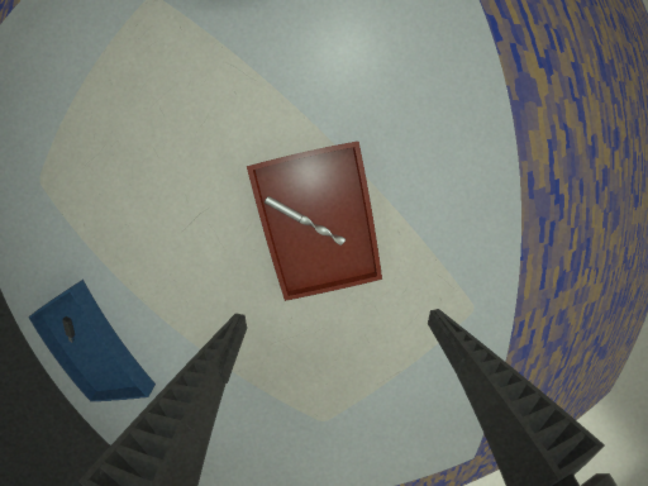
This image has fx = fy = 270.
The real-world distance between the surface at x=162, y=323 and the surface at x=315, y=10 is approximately thirty-seven centimetres.
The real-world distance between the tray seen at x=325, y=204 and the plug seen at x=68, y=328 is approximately forty centimetres.
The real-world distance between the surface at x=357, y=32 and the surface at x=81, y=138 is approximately thirty-one centimetres.
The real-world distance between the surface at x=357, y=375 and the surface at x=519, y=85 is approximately one hundred fifty-three centimetres.
